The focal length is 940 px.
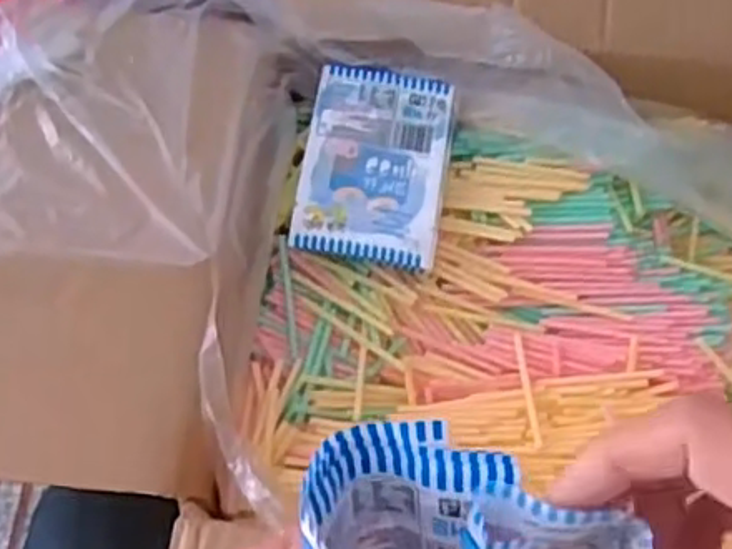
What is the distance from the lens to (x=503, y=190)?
19.70 inches

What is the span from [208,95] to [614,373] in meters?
0.24

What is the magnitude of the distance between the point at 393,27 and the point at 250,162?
10.5 cm

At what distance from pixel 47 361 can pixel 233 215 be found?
10.2 centimetres

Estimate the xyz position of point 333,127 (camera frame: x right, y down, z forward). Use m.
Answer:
(-0.017, -0.076, 0.488)

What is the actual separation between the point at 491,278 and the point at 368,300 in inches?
2.59

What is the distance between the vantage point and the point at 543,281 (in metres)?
0.49

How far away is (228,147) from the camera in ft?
1.44

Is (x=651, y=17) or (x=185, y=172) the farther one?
(x=651, y=17)

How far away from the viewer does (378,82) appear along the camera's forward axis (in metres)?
0.50

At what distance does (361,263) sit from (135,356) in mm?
138

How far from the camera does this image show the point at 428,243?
1.540ft

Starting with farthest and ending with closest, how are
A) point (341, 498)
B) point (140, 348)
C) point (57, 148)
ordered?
point (57, 148), point (140, 348), point (341, 498)

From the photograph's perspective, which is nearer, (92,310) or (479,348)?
(92,310)

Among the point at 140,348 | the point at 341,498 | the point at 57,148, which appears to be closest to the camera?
the point at 341,498

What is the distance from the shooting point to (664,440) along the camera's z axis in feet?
0.70

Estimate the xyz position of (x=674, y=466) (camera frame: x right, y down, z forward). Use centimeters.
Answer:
(7.0, 4.4, 21.4)

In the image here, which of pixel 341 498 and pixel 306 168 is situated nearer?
pixel 341 498

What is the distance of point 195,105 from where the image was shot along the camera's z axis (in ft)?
1.47

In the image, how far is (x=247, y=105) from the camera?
17.71 inches

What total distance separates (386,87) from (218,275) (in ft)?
0.50

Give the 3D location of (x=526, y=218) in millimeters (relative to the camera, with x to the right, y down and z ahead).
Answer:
(84, -29, 493)

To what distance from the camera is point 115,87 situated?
450 millimetres
